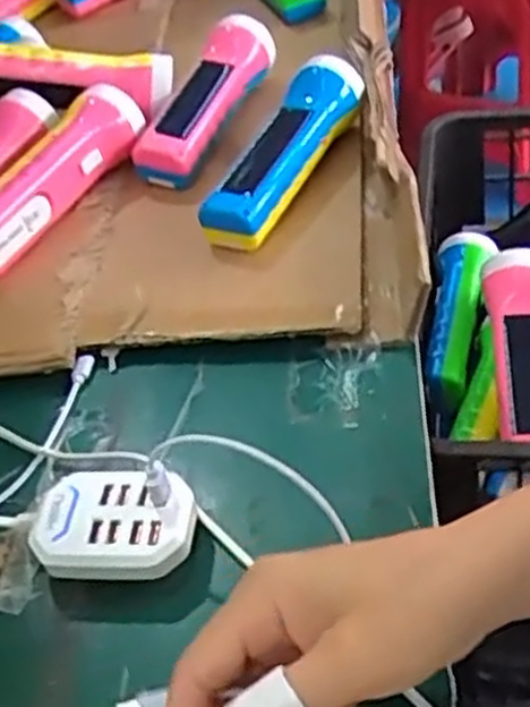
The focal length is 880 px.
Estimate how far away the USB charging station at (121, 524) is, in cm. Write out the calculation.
Edge pixels: (28, 531), (196, 523)
Real size ≈ 8.1 cm
Size in the image = √((196 - 28)² + (531 - 523)²) = 168 px
Distance = focal length × real size / size in the image = 880 × 8.1 / 168 = 42.4 cm
